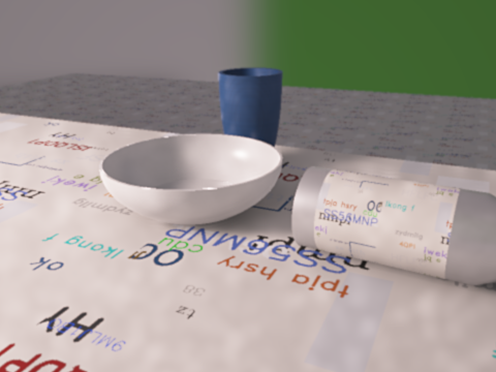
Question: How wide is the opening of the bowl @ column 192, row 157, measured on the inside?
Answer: 143 millimetres.

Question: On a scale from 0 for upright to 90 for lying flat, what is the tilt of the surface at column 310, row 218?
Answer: 9 deg.

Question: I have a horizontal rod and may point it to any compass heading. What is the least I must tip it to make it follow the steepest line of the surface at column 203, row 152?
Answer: 61 deg.

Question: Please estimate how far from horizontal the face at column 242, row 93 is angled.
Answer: 89 deg.

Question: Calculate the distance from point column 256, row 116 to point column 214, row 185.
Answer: 77 millimetres.

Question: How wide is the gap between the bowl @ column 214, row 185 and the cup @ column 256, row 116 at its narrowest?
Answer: 7 millimetres.

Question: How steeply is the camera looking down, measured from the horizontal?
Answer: 21 deg.

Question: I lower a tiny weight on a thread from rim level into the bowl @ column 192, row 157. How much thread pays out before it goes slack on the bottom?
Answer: 36 millimetres.

